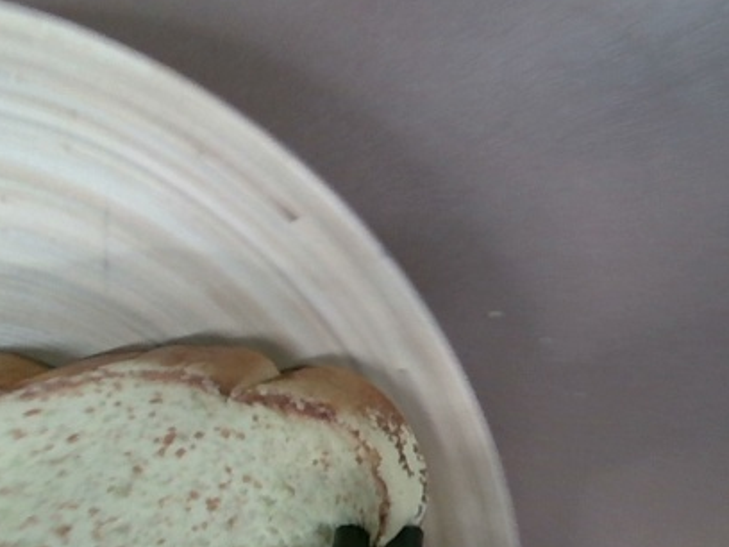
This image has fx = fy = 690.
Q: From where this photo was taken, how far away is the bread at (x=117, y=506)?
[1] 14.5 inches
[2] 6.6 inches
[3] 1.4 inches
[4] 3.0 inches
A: 2
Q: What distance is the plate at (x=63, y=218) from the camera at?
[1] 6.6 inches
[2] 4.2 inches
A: 1
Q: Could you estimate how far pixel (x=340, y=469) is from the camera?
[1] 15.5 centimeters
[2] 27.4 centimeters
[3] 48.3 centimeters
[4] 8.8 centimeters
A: 1
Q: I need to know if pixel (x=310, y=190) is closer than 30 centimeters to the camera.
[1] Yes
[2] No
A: 1
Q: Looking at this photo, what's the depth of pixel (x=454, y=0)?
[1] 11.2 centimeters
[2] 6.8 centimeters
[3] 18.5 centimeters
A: 3
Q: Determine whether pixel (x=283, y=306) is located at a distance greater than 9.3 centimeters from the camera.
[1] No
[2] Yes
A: 2
